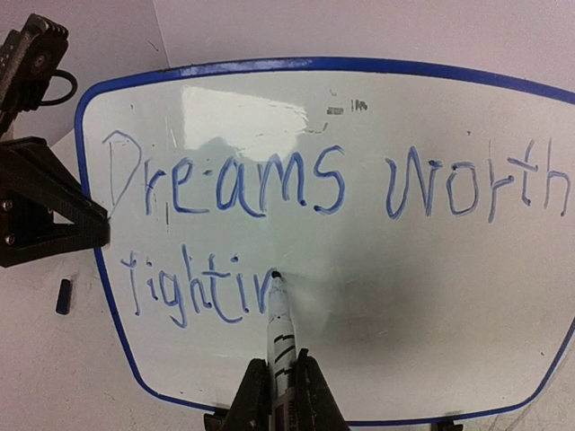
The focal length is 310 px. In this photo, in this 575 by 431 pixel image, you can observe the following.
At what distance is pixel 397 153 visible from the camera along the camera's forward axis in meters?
0.12

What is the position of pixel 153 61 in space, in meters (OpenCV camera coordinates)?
(-0.335, -0.406, 0.702)

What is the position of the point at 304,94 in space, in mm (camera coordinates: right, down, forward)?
(9, -47, 115)

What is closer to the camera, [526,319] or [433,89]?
[433,89]

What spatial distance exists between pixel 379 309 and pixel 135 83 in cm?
15.6

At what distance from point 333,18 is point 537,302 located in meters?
0.52

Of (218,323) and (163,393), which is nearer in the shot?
(218,323)

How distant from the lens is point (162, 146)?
131 millimetres

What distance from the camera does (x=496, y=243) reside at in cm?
12.0

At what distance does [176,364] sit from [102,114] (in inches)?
5.92

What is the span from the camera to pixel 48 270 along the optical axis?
0.994 ft

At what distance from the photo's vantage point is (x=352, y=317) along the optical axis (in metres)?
0.14

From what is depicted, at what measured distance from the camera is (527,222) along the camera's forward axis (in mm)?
114

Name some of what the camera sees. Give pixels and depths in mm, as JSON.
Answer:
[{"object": "writing", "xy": [225, 184], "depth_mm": 132}, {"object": "marker", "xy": [280, 328], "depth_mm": 104}, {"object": "small dark cap", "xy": [63, 296], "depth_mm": 273}, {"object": "board", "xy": [404, 305], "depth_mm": 136}]

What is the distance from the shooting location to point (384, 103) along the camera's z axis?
111mm

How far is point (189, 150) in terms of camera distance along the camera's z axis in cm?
12.9

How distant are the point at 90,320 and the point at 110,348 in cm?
4.4

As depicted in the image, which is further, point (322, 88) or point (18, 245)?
point (18, 245)
